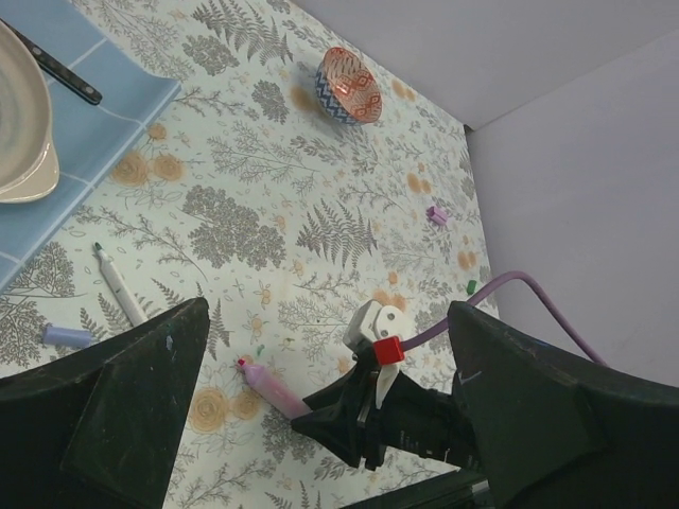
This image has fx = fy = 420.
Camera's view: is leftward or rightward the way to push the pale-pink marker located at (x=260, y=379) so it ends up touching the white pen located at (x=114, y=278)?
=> leftward
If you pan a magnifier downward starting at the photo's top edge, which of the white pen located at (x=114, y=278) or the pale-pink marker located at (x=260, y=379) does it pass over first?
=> the white pen
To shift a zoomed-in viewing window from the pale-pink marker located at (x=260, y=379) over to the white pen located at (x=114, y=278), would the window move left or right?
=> left
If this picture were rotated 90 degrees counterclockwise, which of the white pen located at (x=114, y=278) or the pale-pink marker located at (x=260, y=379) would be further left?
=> the white pen
